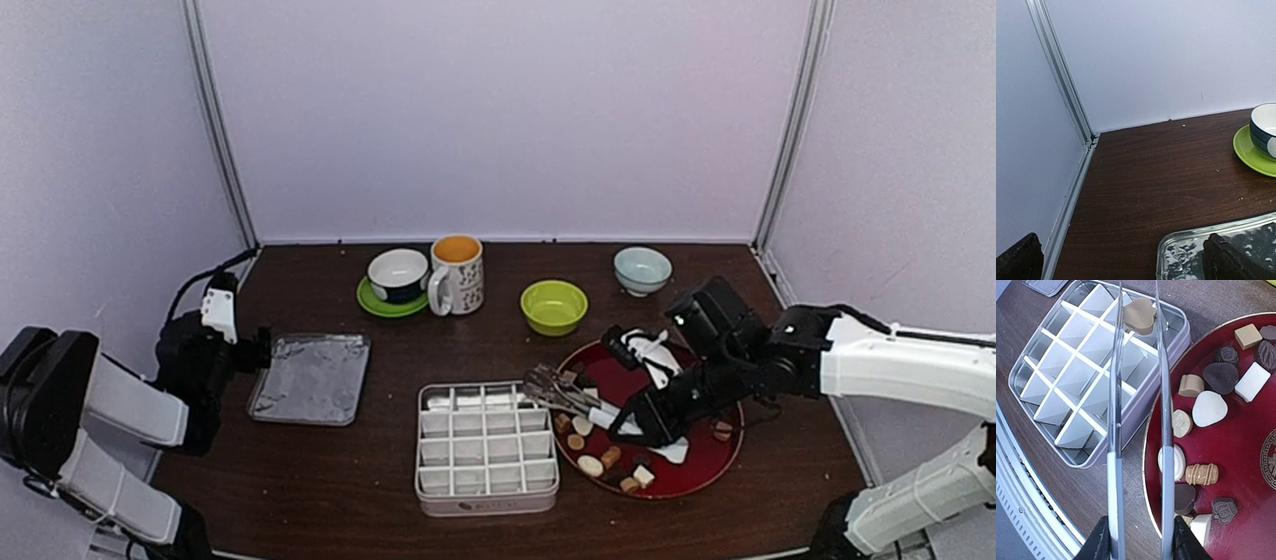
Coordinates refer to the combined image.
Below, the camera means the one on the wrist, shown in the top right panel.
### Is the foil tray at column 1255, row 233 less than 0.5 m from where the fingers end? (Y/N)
Y

